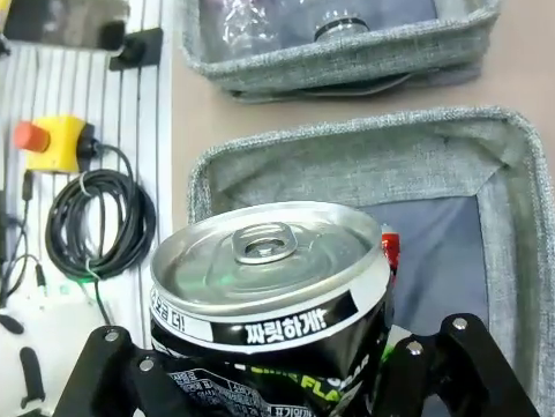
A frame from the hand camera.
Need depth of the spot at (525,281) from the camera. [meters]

about 0.253 meters

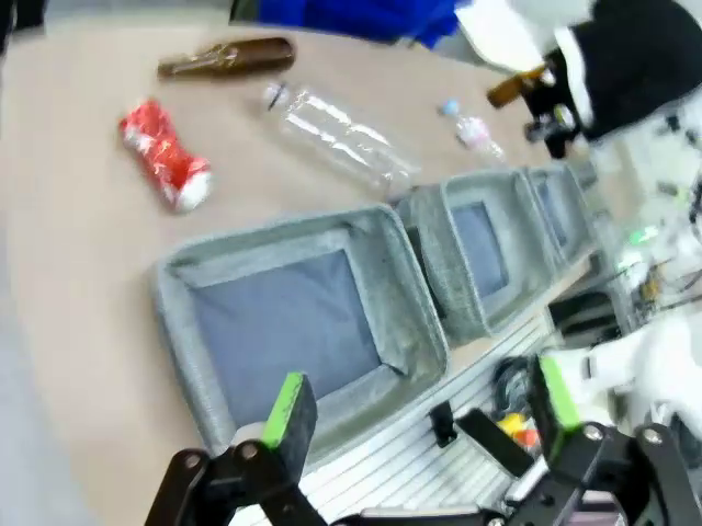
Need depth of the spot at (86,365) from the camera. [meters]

about 0.304 meters

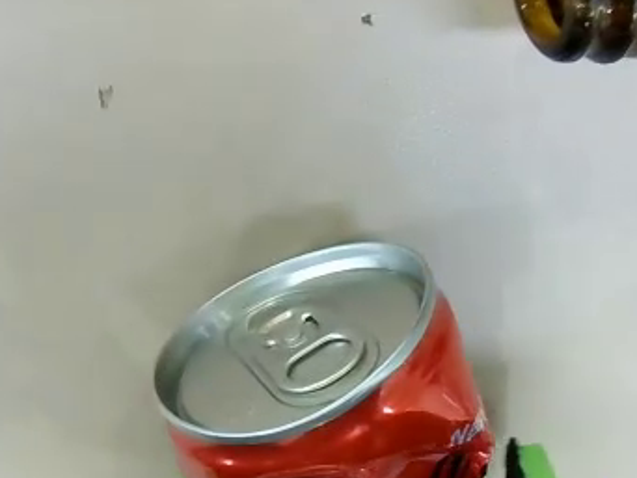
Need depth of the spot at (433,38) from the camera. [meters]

about 0.128 meters

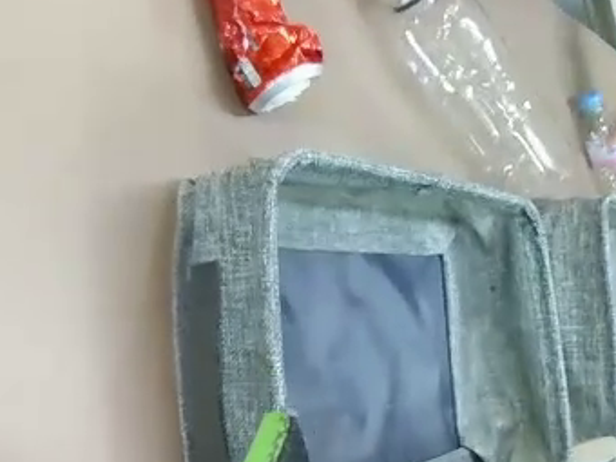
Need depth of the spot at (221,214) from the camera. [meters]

about 0.320 meters

